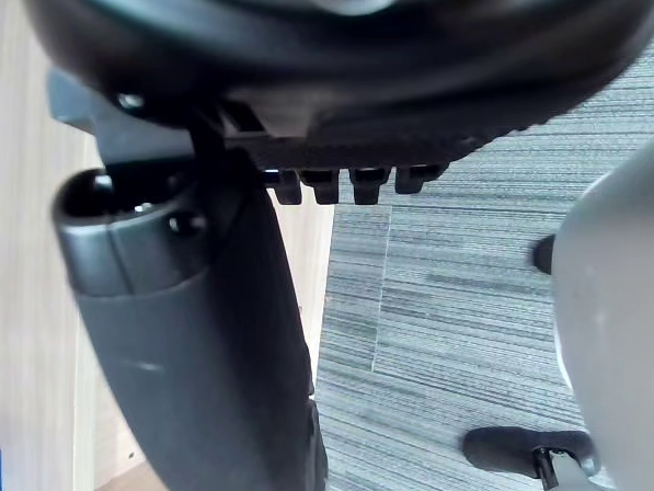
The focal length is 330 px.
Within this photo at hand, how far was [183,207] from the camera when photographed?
0.161 ft

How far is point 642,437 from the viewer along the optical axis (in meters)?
0.149

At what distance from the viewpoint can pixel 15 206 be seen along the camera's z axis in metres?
0.251

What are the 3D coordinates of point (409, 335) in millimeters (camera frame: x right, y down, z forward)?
(148, 163, 594)

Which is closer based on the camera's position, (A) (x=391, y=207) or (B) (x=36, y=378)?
(B) (x=36, y=378)

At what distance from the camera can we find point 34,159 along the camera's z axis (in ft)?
0.799

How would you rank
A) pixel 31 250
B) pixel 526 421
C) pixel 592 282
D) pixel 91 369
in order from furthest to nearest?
pixel 526 421 → pixel 91 369 → pixel 31 250 → pixel 592 282

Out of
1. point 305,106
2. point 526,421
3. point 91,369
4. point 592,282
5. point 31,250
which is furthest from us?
point 526,421

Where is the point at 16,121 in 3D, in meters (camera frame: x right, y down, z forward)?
(-0.237, -0.095, 0.252)

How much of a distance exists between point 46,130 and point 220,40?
0.912ft

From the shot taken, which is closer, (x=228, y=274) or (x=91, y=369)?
(x=228, y=274)

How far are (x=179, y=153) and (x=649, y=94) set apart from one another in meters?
0.670

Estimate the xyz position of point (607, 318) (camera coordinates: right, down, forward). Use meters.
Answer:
(0.144, 0.037, 0.169)

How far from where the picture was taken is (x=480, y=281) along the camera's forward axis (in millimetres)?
549

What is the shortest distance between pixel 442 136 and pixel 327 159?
0.93 inches

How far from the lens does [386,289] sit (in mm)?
614

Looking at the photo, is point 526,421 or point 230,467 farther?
point 526,421

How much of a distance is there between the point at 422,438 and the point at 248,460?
624 mm

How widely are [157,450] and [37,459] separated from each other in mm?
309

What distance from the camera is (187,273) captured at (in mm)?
51

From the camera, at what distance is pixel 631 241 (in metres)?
0.158

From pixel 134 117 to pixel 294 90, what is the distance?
0.083ft

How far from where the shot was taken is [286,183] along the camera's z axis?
112 mm
